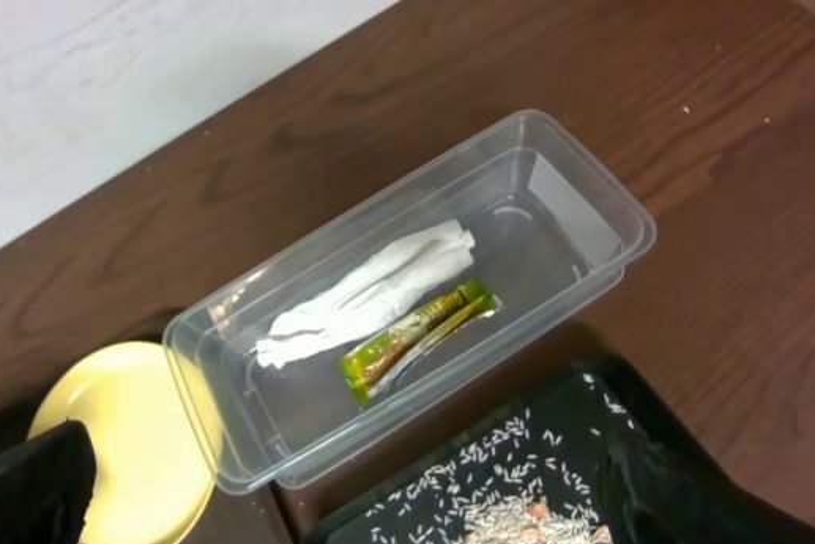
### Exercise: find the lateral displacement from the fingertips to the yellow plate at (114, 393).
left 20.8 cm

### Figure out the distance from the fingertips to the white tissue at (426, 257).
33.7 cm

### In the approach direction, what's the distance between the fingertips and the yellow plate?
30.9 cm

